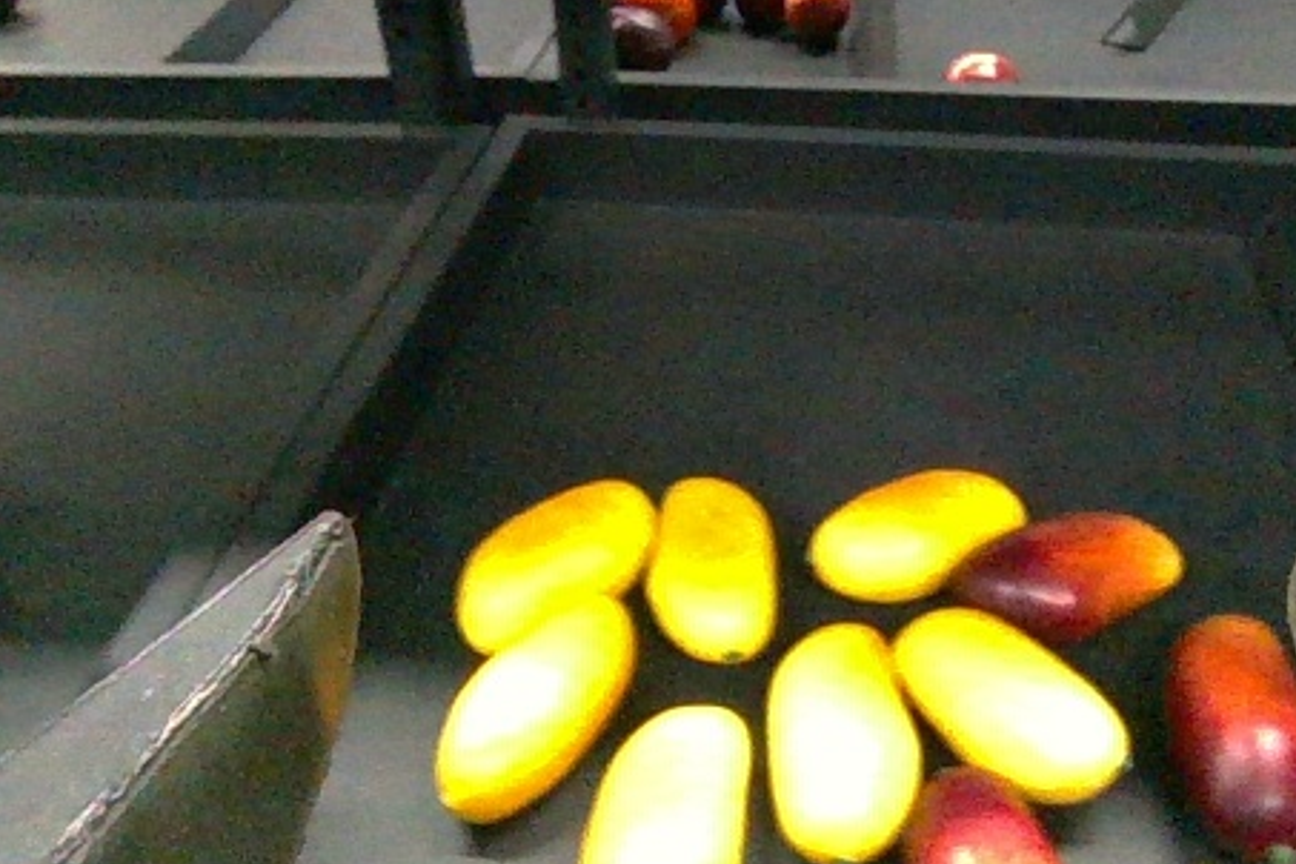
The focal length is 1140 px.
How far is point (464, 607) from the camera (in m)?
0.579
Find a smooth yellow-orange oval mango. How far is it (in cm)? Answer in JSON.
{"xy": [579, 539], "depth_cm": 60.0}
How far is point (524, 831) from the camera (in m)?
0.504
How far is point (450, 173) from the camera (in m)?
0.885
